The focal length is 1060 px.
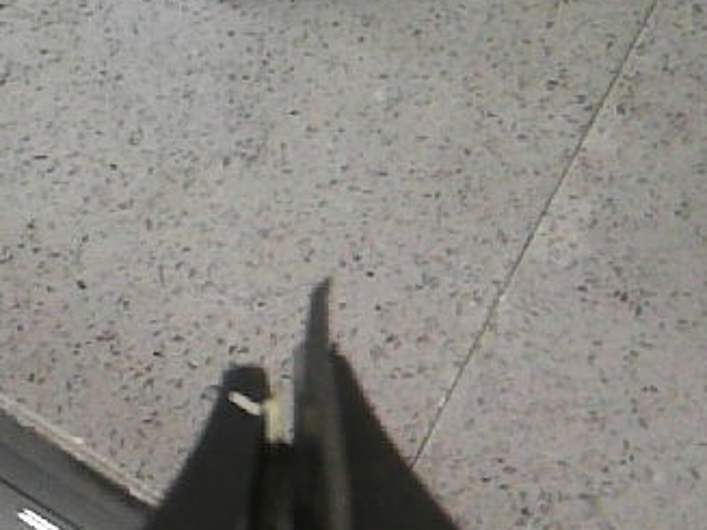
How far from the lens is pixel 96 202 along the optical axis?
30.8 cm

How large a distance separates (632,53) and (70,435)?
0.708 feet

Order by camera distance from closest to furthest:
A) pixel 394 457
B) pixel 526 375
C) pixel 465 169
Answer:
pixel 394 457 < pixel 526 375 < pixel 465 169

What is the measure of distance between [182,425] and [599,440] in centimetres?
10.9

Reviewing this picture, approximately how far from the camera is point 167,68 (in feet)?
1.09

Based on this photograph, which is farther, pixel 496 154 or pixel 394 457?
pixel 496 154

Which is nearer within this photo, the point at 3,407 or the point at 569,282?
the point at 3,407

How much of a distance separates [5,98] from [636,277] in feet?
0.65

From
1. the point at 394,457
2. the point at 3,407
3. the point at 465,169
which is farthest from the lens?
the point at 465,169

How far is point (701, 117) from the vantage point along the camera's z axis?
1.132 feet

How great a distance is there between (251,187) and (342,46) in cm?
6.2

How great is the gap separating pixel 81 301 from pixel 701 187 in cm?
18.8

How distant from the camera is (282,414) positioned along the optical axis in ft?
0.36

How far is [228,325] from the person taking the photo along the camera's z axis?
294mm

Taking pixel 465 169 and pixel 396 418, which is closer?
pixel 396 418

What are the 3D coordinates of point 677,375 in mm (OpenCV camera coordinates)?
(87, 29, 303)

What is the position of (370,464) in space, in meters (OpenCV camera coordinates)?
(0.001, 0.017, 0.093)

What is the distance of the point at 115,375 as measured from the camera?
0.932ft

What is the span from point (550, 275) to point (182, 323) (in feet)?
0.35

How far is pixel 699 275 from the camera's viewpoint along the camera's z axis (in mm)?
318

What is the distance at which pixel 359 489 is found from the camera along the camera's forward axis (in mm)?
88

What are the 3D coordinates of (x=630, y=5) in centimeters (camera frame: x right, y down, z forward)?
(9.4, -8.9, 36.5)

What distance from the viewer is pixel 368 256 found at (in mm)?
309
